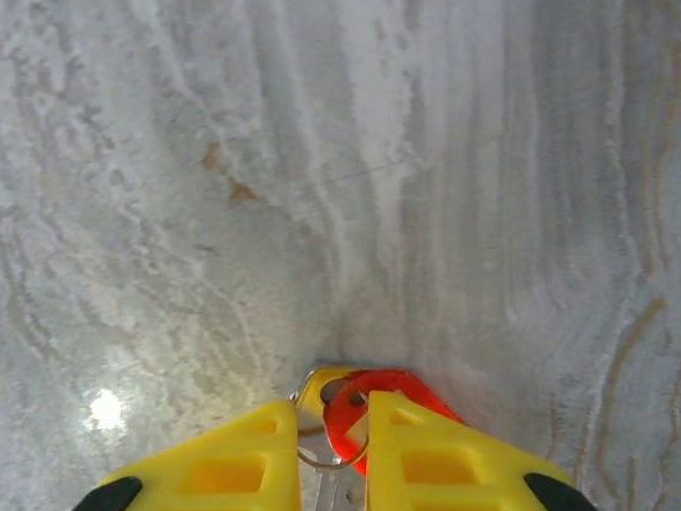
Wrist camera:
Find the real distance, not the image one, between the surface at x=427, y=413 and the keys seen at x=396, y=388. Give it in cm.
approximately 1.3 cm
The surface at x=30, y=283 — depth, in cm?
approximately 8.2 cm
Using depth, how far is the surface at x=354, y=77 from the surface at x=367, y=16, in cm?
approximately 1.0 cm
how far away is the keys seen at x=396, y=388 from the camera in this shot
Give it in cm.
approximately 9.6 cm
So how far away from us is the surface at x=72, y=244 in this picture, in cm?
approximately 8.1 cm
